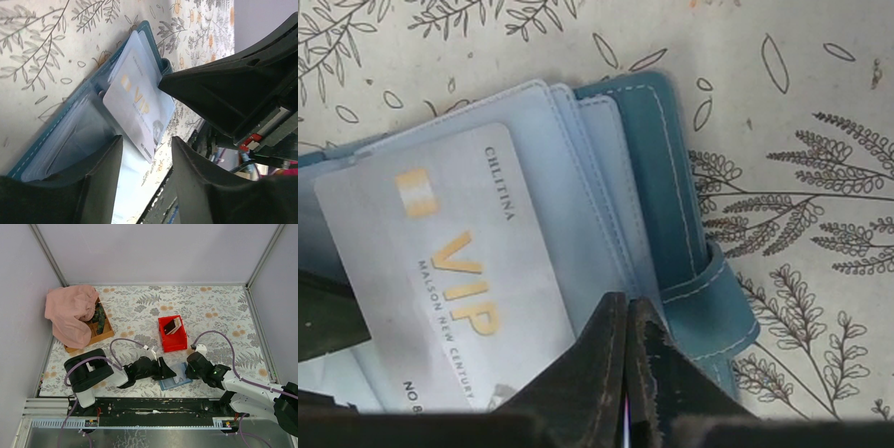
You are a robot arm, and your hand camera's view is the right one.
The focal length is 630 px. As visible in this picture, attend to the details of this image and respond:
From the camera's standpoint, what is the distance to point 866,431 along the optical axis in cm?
3.2

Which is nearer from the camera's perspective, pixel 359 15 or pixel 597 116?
pixel 597 116

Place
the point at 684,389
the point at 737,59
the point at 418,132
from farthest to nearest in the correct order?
1. the point at 418,132
2. the point at 737,59
3. the point at 684,389

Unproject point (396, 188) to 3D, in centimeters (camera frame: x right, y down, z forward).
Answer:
(-4.9, -0.9, 15.7)

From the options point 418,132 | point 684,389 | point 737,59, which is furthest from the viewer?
point 418,132

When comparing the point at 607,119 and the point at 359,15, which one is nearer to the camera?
the point at 607,119

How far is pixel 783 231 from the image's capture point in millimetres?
145

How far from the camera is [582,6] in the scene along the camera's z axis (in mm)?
148

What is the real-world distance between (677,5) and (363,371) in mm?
129

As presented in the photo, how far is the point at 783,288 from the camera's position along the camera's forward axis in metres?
0.15

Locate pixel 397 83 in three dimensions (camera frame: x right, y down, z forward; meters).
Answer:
(-0.052, -0.037, 0.168)

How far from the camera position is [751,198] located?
0.15 meters

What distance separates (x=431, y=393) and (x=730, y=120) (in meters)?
0.10

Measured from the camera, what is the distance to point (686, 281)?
0.487ft

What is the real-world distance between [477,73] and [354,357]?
0.09 meters

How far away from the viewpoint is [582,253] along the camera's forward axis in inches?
5.96

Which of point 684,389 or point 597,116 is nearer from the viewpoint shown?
point 684,389

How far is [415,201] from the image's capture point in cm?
15.7

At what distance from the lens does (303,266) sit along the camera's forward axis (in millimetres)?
180

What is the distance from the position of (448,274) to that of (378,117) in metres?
0.05

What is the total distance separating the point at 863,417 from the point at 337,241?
0.14 meters

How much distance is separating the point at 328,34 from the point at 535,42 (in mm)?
60

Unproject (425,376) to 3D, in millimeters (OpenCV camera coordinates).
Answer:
(-45, 40, 168)
